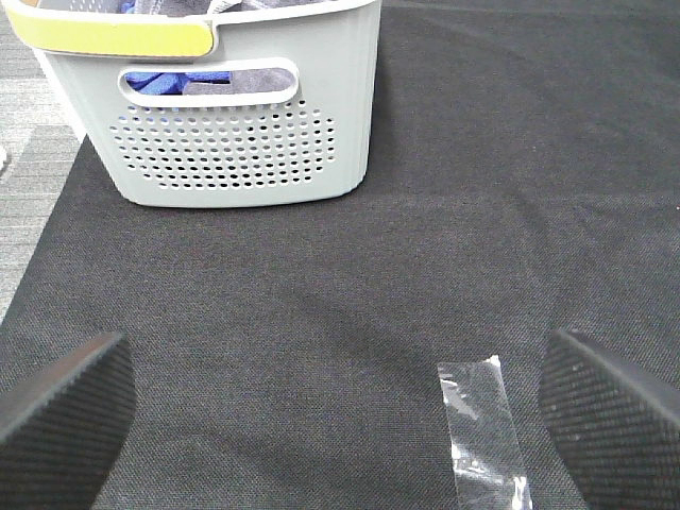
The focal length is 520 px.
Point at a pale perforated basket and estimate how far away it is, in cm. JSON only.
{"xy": [235, 149], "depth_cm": 41.0}
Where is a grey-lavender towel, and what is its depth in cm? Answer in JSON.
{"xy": [252, 80], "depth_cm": 36.6}
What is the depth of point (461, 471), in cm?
33.0
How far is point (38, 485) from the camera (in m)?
0.084
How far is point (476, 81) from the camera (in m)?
0.578
